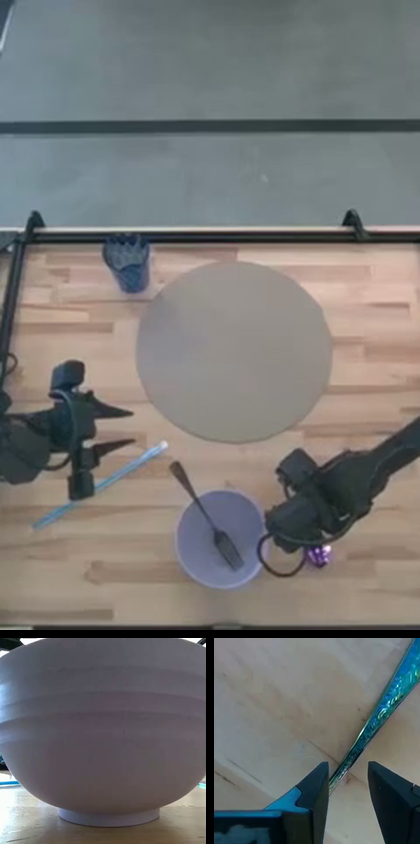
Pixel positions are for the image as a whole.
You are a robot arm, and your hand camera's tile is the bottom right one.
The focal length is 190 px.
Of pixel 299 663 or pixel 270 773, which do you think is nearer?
pixel 299 663

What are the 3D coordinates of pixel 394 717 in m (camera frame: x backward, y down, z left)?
(-0.101, -0.013, -0.043)

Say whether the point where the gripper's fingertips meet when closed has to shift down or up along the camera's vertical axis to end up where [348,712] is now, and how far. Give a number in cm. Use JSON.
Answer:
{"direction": "up", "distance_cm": 3.4}

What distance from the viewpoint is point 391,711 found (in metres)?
0.10

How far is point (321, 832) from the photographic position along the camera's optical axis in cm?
7.8

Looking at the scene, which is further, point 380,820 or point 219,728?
point 219,728

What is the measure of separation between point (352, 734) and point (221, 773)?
0.09m

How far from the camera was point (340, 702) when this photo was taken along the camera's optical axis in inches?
4.00

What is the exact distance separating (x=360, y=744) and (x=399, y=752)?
0.080 feet

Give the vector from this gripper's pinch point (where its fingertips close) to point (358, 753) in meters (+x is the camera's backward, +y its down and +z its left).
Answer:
(-0.001, -0.010, -0.003)

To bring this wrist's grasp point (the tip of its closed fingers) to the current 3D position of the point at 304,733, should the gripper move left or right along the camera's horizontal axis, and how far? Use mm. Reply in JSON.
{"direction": "left", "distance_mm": 28}

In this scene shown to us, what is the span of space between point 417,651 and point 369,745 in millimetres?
55

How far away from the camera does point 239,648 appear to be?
98mm

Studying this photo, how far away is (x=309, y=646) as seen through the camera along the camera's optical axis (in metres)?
0.10

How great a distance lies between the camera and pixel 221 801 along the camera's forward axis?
128mm

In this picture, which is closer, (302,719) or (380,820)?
(380,820)

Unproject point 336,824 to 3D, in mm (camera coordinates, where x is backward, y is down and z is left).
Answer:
(-126, 57, -14)

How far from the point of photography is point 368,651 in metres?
0.09

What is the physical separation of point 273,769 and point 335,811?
0.05 metres

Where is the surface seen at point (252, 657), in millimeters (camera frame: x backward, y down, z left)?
(-99, -43, 33)

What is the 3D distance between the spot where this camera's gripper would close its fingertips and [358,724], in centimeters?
2.7

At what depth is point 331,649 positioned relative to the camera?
0.309 ft

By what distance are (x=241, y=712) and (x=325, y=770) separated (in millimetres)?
58

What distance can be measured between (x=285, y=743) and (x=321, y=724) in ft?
0.08

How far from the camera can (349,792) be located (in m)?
0.12
